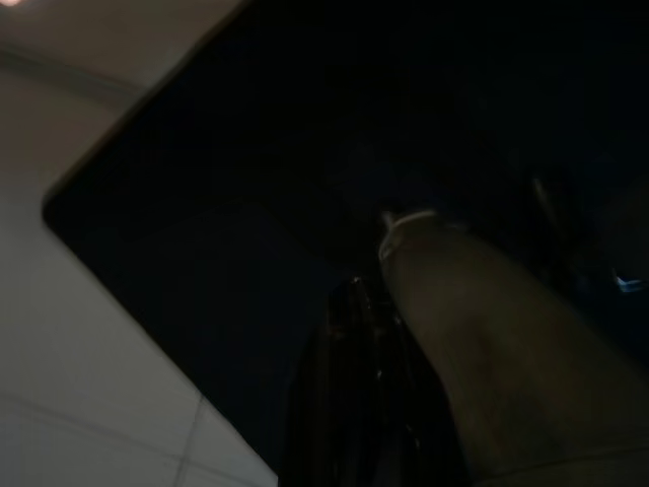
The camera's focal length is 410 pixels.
How far from the camera would you say the point at (342,324) is? A rough figure will do.
86 millimeters

How far does the camera sit from the point at (35,423)? A rough figure will do.
776 millimeters

How much distance separates the camera from the point at (28,421)? A rough figure will do.
777 millimeters

The point at (235,14) is how far from the camera? A rough figure will do.
617 millimeters

How far apart, point to point, are the point at (37,414) and the point at (70,438)? A rough figure will do.
77 millimeters

depth from camera for the point at (70,438)
A rough figure will do.
775 millimeters

Need depth of the point at (164,453) from the camera. A rough figure will do.
752 millimeters

What distance separates the point at (37,414) from the camera? A rough figure will do.
773 millimeters

